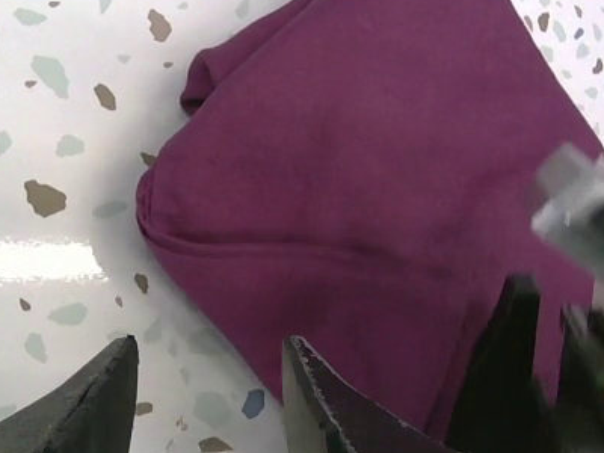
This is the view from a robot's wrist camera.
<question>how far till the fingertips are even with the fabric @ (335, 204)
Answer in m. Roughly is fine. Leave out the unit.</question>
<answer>0.12</answer>
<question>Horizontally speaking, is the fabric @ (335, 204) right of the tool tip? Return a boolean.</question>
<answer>True</answer>
